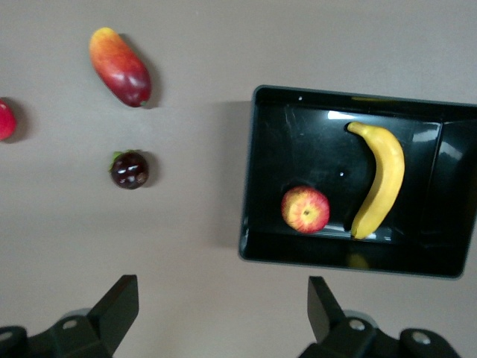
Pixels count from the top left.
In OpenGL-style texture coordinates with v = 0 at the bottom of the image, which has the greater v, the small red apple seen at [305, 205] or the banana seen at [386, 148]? the banana
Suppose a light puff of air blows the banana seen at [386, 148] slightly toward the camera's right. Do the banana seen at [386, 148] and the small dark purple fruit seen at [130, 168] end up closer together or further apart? further apart
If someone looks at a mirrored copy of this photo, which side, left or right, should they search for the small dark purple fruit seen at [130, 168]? right
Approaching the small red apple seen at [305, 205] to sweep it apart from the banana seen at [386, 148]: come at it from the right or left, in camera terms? right
